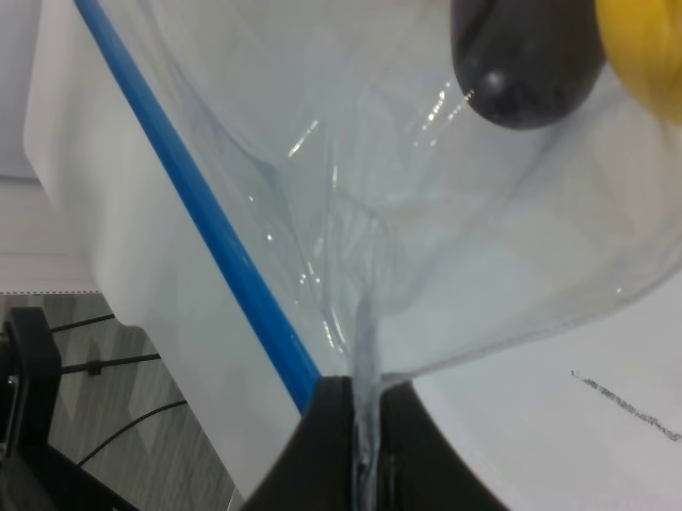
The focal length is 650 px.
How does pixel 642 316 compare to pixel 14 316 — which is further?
pixel 14 316

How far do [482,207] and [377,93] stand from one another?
0.266 feet

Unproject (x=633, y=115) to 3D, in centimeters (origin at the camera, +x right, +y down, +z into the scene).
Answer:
(8.9, -4.3, 20.1)

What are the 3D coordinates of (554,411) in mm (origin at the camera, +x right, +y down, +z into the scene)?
(70, 52, 217)

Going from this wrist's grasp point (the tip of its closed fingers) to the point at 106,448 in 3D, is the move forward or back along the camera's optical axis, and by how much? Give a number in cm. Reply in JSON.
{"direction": "back", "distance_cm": 2.8}

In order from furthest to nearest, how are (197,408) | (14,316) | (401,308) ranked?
(14,316) > (197,408) > (401,308)

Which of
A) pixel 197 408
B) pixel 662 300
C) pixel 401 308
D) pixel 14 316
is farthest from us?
pixel 14 316

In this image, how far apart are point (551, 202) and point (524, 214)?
0.01 m

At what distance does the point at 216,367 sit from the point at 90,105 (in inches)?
12.09

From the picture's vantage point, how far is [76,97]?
608mm

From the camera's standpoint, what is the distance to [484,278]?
241 millimetres

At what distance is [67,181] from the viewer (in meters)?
0.63

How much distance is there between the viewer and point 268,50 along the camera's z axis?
1.167ft

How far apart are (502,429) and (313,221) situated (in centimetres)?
13.4

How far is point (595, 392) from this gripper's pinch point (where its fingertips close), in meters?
0.12

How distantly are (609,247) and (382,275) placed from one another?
3.95 inches

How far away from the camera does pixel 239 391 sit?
375 millimetres

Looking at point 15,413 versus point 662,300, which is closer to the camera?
point 662,300

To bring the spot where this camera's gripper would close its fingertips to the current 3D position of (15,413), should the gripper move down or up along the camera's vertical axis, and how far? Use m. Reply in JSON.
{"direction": "down", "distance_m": 0.102}

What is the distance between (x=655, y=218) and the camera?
19.6 centimetres

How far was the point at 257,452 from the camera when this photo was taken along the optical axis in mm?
360

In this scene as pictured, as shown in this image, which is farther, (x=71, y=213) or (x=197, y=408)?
(x=71, y=213)

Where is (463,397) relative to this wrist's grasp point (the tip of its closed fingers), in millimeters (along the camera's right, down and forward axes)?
(43, 24, 128)

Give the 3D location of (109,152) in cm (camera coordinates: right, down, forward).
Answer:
(-19.4, -8.6, 54.0)

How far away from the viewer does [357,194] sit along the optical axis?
29.4cm

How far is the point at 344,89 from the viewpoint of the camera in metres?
0.31

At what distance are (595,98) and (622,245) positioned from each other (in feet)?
0.16
